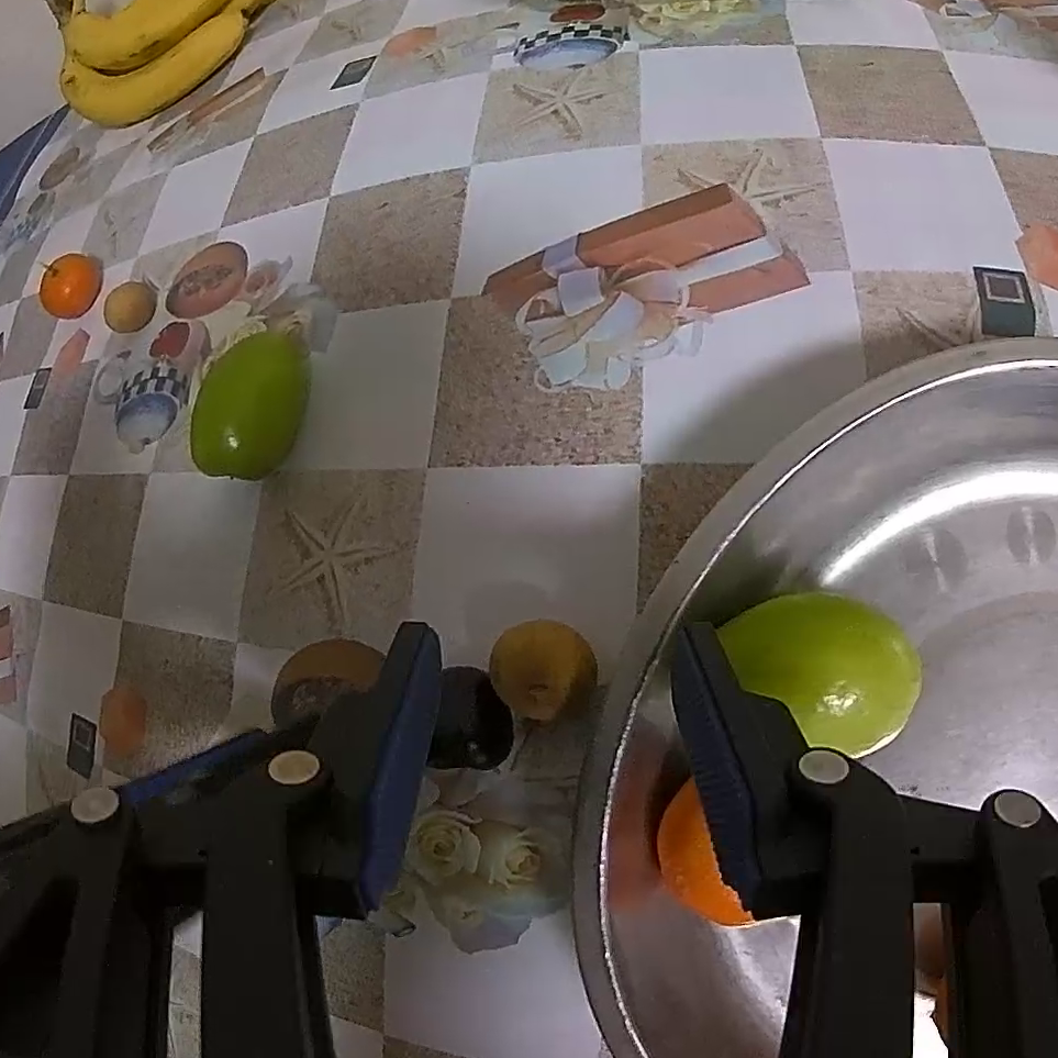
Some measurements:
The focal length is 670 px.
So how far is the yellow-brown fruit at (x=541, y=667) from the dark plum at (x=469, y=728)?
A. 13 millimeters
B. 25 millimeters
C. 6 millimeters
B.
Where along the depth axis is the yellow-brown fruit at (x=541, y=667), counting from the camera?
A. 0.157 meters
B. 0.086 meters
A.
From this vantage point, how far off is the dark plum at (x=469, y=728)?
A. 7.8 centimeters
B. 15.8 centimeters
B.
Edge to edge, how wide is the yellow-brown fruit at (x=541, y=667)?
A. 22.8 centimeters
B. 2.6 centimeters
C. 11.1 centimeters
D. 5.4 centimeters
B.
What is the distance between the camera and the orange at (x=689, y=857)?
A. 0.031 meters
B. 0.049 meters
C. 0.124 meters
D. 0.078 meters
C.
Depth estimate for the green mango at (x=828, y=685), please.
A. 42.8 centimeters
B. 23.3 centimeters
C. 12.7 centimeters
C.
